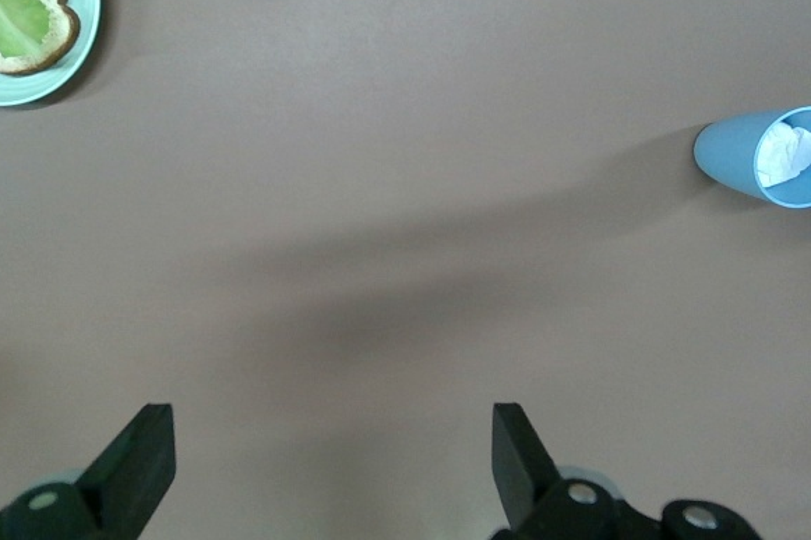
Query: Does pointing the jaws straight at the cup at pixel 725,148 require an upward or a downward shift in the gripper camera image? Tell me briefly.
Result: Up, toward the cup at pixel 725,148.
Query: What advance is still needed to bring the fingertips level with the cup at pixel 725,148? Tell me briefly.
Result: Roughly 0.303 m ahead of the tips.
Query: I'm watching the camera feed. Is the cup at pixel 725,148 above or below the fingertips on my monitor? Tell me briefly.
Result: In the image, the cup at pixel 725,148 is above the fingertips.
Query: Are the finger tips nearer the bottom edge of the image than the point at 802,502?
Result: No.
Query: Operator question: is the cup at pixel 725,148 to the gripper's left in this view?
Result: No
